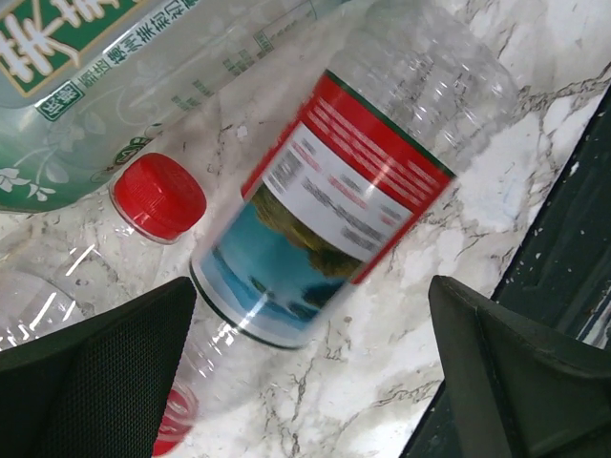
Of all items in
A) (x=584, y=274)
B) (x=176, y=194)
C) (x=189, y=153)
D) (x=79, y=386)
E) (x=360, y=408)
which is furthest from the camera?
(x=360, y=408)

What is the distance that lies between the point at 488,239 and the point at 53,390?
194mm

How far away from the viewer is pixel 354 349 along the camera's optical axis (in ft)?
0.762

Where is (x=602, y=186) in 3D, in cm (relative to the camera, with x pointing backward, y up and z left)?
(-19.9, 2.2, -15.0)

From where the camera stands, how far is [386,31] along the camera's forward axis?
0.174m

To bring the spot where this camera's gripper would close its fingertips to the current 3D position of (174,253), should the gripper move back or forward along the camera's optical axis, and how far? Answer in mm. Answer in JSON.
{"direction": "forward", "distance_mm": 61}

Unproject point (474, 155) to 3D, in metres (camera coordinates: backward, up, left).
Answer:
(-0.193, 0.035, -0.081)

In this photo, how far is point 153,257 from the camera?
0.211 meters

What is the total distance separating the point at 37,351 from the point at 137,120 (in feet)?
0.272

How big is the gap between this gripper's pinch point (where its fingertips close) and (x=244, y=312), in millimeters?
26

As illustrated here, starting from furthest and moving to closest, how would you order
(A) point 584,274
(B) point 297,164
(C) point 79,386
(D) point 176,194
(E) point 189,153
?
(A) point 584,274
(E) point 189,153
(D) point 176,194
(B) point 297,164
(C) point 79,386

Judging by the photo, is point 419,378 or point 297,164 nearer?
point 297,164

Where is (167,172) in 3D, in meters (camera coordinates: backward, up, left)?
(-0.160, 0.021, 0.052)

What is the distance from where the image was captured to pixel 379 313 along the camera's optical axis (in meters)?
0.224

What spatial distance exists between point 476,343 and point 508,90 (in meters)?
0.131

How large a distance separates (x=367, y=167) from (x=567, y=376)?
84 millimetres

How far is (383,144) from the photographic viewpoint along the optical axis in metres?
0.129

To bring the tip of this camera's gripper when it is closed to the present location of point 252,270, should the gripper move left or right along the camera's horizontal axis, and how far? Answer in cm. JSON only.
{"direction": "left", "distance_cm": 2.0}

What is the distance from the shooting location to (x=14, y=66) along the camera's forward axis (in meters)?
0.121

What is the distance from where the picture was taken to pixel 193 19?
4.73 inches

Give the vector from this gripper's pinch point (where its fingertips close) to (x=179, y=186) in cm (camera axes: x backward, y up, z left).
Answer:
(-1.2, 3.7, 5.0)

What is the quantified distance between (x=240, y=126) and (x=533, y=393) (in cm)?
15.5

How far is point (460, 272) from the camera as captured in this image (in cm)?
21.5

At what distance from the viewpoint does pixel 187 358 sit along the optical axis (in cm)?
23.3

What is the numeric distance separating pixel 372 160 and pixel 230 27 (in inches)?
2.31

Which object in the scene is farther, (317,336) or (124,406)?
(317,336)

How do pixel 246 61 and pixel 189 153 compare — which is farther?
pixel 189 153
